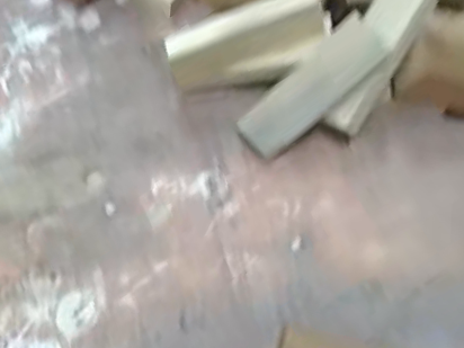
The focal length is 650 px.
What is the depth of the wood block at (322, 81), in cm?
52.5
